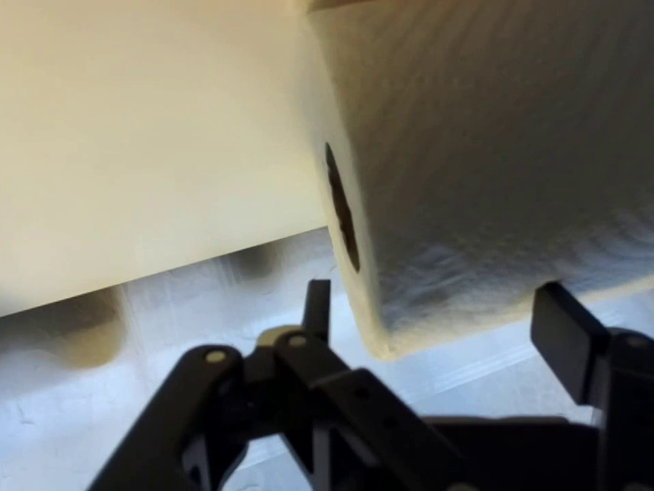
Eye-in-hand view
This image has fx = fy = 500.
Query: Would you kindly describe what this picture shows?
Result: A black robotic gripper is reaching toward a large white paper roll with a hollow core, next to a plain pale panel and above a light, shiny surface.
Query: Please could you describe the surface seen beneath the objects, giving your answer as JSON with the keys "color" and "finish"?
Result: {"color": "light grey", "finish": "shiny"}
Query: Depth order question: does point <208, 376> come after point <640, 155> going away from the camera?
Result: no
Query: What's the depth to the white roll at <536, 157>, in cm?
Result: The white roll at <536, 157> has a depth from the camera of 12.7 centimetres.
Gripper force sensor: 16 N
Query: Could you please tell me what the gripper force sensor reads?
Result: 16 N
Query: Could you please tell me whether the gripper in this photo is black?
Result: Yes, it is black.
